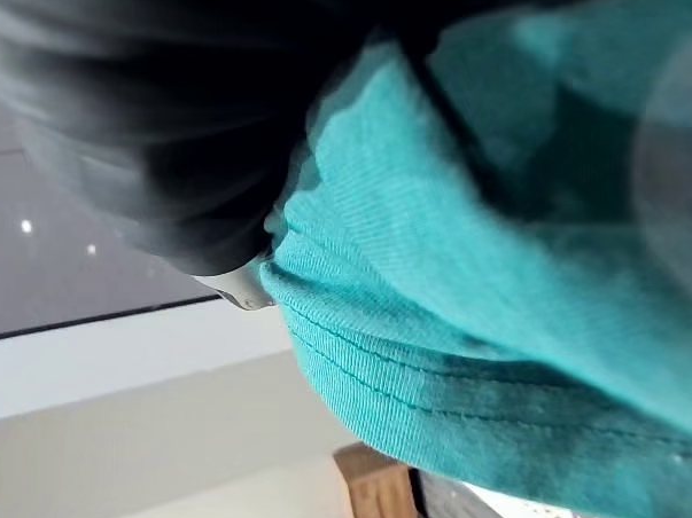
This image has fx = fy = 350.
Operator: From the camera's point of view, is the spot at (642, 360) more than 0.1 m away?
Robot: No
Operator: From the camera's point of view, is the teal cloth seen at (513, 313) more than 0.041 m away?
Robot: Yes
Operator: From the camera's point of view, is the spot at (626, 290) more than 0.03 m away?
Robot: Yes
